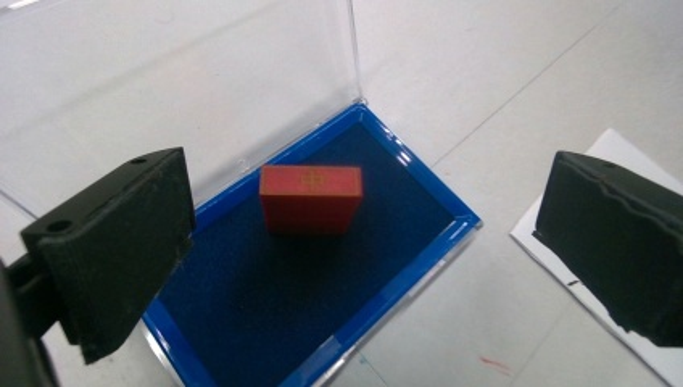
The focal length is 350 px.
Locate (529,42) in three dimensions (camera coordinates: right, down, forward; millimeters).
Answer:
(127, -103, 236)

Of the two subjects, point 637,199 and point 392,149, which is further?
point 392,149

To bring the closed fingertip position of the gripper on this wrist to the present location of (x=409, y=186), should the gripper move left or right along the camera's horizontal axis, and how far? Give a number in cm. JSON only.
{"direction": "right", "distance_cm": 2.7}

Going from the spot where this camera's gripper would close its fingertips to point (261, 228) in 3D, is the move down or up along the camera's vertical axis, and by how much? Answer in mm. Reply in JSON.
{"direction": "down", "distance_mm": 19}

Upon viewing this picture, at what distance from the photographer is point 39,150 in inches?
6.51

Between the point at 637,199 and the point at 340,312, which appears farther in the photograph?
the point at 340,312

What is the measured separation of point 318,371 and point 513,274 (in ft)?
0.335

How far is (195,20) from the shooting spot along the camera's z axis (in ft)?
0.688

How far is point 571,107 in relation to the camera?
21.6 centimetres

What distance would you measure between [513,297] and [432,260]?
0.047 metres

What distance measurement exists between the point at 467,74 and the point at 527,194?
3.27 inches

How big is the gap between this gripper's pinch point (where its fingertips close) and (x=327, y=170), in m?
0.012

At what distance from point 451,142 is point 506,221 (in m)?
0.051

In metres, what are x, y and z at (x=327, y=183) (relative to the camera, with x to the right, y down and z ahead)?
(-0.004, -0.003, 0.113)

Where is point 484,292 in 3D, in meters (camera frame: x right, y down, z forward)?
(0.066, 0.046, 0.162)

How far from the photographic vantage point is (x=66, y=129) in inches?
6.74

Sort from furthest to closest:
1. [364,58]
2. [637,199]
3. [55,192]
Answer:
[364,58] > [55,192] > [637,199]

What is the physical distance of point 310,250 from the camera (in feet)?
0.480

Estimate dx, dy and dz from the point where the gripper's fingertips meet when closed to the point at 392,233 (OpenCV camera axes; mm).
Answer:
(17, 22, 46)

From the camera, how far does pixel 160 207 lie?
0.076m

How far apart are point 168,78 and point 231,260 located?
0.115m

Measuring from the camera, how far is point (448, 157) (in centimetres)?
19.0

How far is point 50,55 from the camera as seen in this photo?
0.187 metres

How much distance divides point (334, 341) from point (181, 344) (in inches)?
2.20

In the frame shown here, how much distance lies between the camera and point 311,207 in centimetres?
11.9

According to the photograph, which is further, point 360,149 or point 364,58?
point 364,58

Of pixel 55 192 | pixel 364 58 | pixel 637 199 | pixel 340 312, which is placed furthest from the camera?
pixel 364 58
